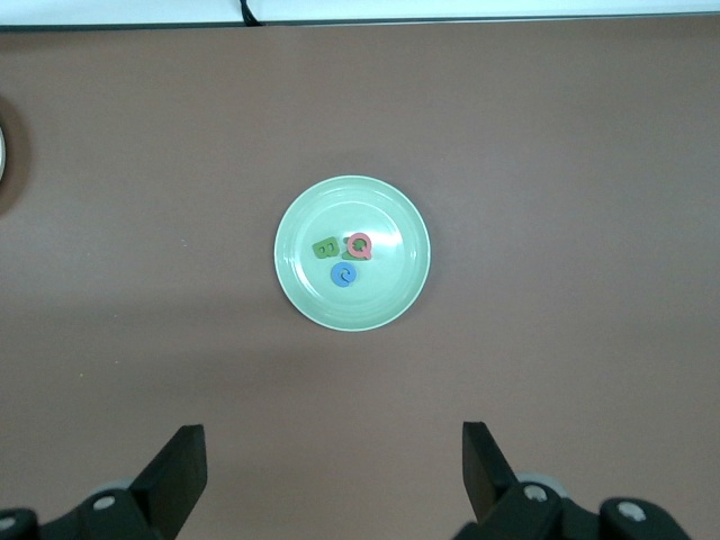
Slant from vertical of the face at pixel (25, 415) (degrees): 90
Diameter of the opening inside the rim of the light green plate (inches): 7.3
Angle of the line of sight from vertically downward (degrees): 2
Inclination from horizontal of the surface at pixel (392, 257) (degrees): 2
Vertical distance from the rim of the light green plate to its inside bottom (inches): 0.6
